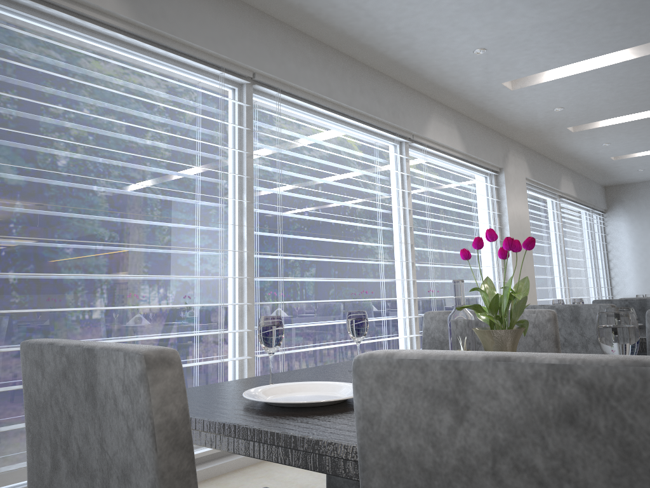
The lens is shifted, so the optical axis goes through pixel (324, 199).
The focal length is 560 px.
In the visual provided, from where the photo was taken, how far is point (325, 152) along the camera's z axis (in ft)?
12.8

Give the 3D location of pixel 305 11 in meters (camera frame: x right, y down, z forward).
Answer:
(-0.12, -1.12, 3.36)

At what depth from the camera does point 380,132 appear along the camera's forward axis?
4.32 meters

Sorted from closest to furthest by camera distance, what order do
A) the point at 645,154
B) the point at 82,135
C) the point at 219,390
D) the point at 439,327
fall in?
the point at 219,390, the point at 439,327, the point at 82,135, the point at 645,154

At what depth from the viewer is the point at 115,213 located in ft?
8.57

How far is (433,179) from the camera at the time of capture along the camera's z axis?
5.05m

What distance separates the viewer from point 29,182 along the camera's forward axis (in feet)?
7.65

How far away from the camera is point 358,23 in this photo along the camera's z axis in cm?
352

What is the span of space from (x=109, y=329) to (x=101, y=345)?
81.5 inches

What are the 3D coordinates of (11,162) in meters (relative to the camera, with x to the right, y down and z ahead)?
(-1.28, -0.15, 2.28)

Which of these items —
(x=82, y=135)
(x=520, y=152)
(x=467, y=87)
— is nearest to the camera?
(x=82, y=135)

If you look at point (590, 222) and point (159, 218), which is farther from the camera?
point (590, 222)

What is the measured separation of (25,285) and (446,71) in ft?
10.7

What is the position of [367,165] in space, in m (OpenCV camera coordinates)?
(0.32, -0.26, 4.27)

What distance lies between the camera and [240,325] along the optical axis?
3047 mm

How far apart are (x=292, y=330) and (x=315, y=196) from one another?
0.90 meters

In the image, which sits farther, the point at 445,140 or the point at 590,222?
the point at 590,222

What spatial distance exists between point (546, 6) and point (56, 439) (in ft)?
11.4

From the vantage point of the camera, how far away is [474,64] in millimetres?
4198

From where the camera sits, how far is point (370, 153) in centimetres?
432

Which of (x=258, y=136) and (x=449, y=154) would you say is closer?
(x=258, y=136)

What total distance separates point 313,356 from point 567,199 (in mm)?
5625

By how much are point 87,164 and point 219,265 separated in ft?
2.71
